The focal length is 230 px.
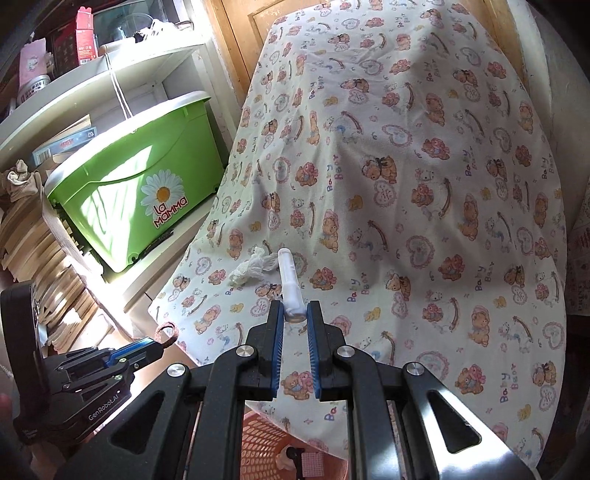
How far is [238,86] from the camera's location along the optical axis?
48.2 cm

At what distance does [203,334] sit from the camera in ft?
0.854

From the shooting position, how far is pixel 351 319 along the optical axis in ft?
0.749

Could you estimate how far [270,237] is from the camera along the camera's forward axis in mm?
329

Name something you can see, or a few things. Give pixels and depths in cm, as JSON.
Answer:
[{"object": "white plastic tube", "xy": [288, 281], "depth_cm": 13.9}]

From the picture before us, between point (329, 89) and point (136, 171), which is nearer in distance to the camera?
point (329, 89)

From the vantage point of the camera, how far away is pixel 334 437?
137 millimetres

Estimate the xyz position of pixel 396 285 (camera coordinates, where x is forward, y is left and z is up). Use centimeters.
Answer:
(22.1, -10.8, -3.9)

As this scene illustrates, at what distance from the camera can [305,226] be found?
11.49 inches

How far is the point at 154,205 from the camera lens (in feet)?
1.412

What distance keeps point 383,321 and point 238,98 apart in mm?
590

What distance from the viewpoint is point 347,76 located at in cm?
23.4

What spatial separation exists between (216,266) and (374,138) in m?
0.296

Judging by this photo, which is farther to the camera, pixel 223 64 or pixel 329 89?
pixel 223 64

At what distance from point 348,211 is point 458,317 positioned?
16.8 cm

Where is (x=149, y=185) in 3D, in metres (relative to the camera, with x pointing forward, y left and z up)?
(0.405, 0.314, 0.138)

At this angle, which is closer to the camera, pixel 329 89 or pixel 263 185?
pixel 329 89

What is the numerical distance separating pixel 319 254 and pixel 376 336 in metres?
0.123
